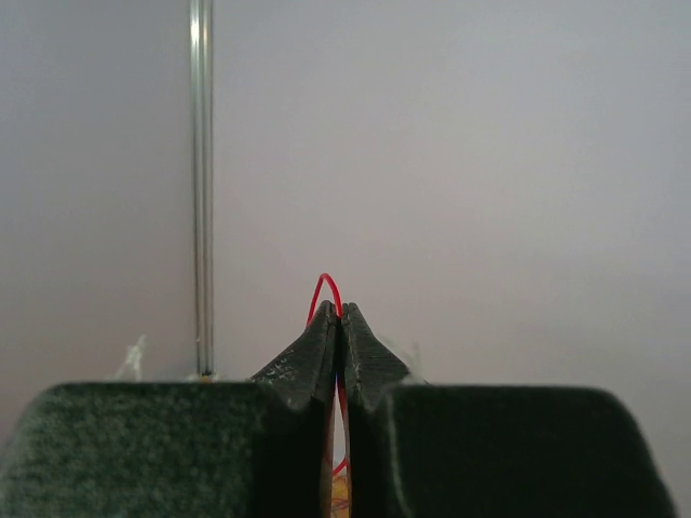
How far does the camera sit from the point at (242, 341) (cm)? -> Roughly 99.7 centimetres.
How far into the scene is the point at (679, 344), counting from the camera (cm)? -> 47.2 centimetres, roughly.
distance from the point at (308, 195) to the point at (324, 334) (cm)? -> Just about 67.2 centimetres.
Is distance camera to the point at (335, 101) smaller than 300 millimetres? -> No.
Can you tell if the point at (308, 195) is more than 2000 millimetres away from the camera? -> No.
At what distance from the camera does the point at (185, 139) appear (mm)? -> Maybe 886 millimetres.
